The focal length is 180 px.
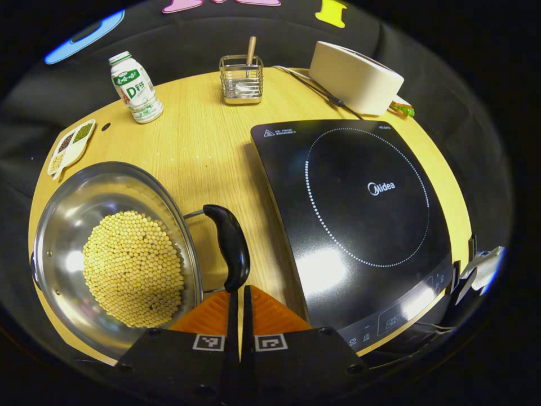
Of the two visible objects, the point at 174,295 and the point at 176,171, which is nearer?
the point at 174,295

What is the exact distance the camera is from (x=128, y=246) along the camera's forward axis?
17.4cm

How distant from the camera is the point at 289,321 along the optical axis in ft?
0.270

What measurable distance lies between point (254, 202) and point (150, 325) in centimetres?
22.8

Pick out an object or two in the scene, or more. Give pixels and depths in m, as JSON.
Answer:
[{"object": "bean-filled pot", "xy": [115, 254], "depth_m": 0.166}, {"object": "induction cooktop", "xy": [357, 215], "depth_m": 0.165}]

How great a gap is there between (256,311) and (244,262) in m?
0.042

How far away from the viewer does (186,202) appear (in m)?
0.210

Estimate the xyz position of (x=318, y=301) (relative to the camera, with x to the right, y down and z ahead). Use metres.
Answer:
(0.046, 0.096, 0.132)

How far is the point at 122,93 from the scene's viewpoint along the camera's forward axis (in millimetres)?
172

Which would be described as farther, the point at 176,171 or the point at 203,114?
the point at 203,114

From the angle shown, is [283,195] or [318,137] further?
[318,137]

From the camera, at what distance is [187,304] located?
15.7 cm

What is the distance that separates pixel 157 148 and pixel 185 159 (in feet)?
0.219

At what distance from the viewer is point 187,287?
167 mm

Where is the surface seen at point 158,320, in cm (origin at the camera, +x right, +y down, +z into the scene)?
(-12.6, 16.3, 14.1)

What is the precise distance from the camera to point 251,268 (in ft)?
0.607

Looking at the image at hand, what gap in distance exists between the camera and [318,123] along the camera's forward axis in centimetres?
20.9

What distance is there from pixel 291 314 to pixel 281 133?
19.8cm
